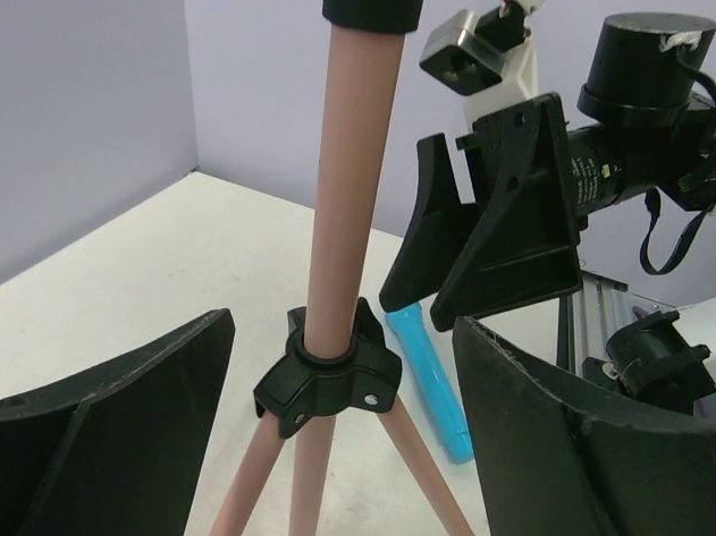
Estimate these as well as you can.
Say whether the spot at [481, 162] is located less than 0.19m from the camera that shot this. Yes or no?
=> no
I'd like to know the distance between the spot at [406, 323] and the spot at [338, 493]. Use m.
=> about 0.219m
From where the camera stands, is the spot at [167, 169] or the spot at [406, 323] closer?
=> the spot at [406, 323]
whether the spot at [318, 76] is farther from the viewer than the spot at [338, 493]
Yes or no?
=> yes
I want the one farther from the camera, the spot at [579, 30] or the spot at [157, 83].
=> the spot at [157, 83]
